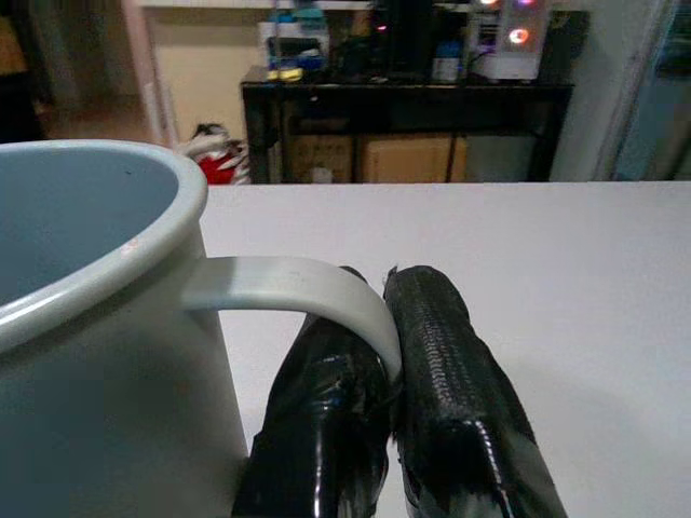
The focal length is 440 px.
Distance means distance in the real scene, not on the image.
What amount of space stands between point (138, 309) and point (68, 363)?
0.011m

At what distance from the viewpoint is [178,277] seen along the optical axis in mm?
70

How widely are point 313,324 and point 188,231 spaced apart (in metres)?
0.025

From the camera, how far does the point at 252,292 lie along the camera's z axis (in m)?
0.069

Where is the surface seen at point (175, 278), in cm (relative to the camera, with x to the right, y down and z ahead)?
(-2.7, 0.4, 7.0)

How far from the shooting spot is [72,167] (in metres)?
0.103

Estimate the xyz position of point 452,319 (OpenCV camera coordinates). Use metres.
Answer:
(0.017, 0.010, 0.069)

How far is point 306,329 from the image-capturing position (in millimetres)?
70

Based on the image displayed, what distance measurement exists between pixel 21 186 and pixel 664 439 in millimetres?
293

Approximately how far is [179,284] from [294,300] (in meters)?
0.019

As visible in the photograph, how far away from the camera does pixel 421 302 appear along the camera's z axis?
0.242ft

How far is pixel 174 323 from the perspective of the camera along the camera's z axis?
7.1 cm

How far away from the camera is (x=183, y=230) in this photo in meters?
0.067

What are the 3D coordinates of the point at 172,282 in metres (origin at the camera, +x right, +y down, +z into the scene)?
(-0.028, 0.004, 0.069)

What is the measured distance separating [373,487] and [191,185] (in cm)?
5.8

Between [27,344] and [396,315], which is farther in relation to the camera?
[396,315]

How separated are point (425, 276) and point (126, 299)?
5.0 cm

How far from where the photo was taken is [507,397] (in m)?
0.061

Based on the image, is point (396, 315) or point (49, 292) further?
point (396, 315)

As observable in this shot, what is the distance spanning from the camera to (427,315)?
71 millimetres
